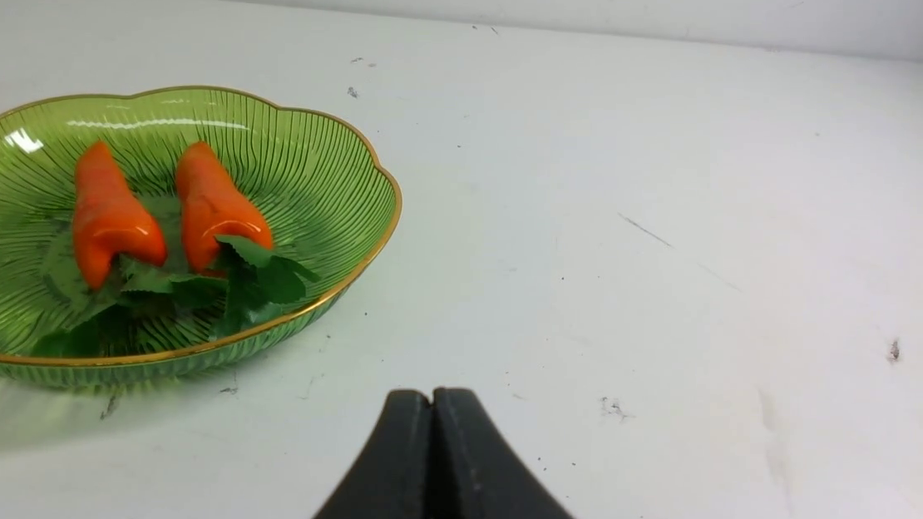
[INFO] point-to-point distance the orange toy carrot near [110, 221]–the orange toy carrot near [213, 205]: 4.6 centimetres
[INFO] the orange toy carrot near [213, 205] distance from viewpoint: 35.9 centimetres
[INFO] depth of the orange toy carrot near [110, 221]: 34.5 centimetres
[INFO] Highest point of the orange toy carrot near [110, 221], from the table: 4.3 centimetres
